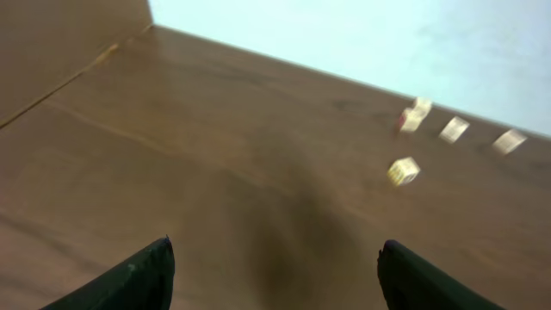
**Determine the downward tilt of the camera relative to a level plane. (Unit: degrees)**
about 51 deg

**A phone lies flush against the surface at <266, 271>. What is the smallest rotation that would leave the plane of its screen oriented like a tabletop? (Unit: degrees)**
about 0 deg

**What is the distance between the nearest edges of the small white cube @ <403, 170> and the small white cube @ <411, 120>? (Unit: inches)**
about 4.0 in

